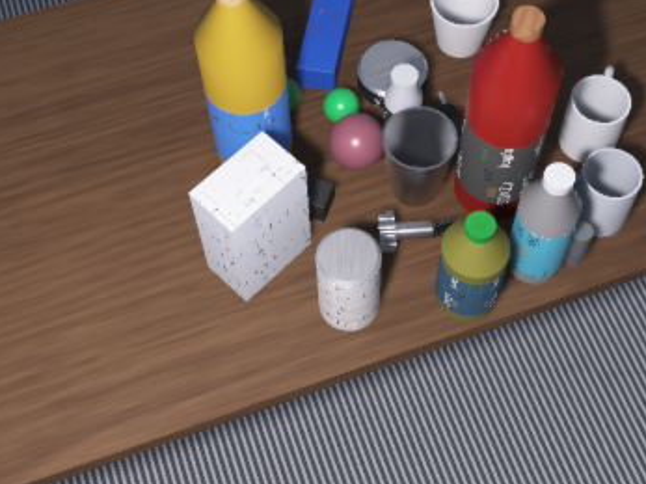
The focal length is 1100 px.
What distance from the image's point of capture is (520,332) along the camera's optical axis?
2176mm

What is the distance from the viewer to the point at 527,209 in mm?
1104

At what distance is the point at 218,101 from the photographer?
113.2cm

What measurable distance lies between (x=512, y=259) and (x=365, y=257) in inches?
7.55

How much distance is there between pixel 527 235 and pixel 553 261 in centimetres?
6.0

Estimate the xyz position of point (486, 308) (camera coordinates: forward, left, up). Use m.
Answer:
(1.176, -0.175, -0.071)

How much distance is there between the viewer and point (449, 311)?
119.0cm

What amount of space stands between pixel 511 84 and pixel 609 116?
298 millimetres

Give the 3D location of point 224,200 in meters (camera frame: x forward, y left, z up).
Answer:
(1.079, 0.096, 0.041)

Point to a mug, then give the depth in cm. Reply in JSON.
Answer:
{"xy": [609, 181], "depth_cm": 124.4}

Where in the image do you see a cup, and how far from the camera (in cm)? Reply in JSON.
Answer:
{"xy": [417, 147], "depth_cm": 125.6}

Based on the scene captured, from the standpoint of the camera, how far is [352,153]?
4.056 ft

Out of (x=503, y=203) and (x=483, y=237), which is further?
(x=503, y=203)

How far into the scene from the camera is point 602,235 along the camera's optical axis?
4.051 ft

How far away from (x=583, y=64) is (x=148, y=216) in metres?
0.563

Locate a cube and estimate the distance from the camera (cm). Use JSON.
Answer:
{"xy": [319, 196], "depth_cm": 123.2}

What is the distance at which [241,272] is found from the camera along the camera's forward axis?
3.766ft

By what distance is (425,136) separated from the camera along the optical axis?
123.7 cm

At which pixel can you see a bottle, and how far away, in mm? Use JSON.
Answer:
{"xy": [471, 267], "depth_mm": 1093}
